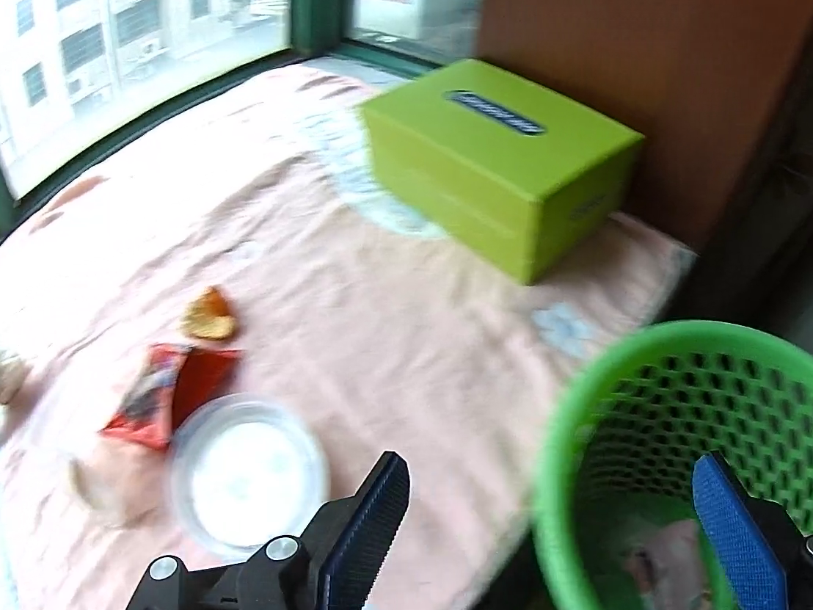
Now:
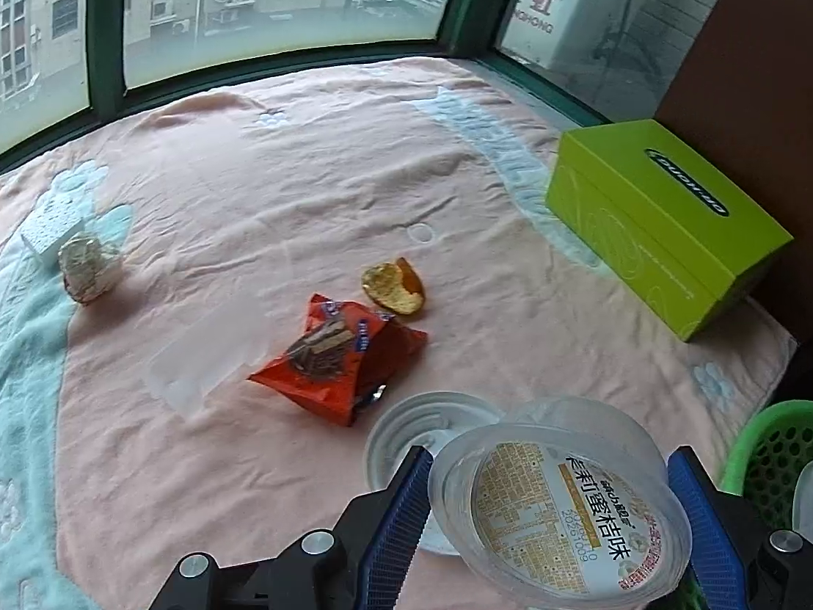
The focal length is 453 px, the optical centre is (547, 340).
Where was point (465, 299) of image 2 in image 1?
[277, 306]
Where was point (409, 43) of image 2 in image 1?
[266, 59]
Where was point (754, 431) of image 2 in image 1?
[598, 375]
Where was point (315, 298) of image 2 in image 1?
[152, 346]
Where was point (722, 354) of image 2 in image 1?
[576, 288]
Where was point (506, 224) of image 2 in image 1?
[326, 215]
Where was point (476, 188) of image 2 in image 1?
[301, 188]
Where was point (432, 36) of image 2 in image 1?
[287, 44]
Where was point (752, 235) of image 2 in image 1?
[571, 147]
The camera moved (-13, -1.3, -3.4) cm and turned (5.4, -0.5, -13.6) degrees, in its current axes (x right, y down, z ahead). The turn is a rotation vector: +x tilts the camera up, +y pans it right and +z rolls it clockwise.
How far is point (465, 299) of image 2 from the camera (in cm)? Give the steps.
Same point in image 1: (277, 306)
Lens distortion: too large to triangulate
Depth by eye ≈ 33.4 cm
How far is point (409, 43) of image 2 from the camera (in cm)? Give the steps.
Same point in image 1: (266, 59)
Lens distortion: too large to triangulate
Depth by eye ≈ 64.7 cm
